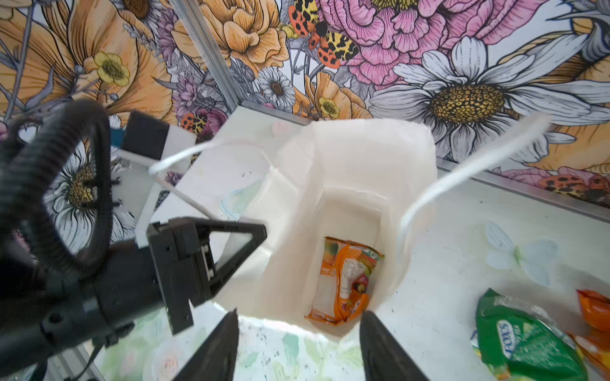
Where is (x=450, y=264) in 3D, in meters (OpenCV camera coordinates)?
(0.278, 0.106, 0.390)

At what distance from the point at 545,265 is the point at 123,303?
579 mm

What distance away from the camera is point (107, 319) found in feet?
0.465

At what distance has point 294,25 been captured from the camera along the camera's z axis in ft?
1.421

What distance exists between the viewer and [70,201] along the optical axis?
0.481 meters

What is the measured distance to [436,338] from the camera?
1.150 ft

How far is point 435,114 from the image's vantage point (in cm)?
42.0

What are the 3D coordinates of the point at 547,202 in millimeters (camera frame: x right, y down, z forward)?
(475, -1, 408)

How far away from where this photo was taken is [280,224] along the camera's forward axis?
0.247m

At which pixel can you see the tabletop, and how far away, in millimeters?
(462,264), 386 millimeters

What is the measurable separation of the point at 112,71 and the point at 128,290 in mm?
533

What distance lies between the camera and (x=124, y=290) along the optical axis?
0.145 meters

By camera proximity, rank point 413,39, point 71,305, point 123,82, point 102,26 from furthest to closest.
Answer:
1. point 123,82
2. point 102,26
3. point 413,39
4. point 71,305

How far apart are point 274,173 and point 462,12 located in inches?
12.92

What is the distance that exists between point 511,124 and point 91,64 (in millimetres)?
795

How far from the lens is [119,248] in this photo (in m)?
0.154

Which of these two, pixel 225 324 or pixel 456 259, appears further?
pixel 456 259

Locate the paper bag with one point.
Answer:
(346, 165)

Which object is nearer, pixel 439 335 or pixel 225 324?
pixel 225 324
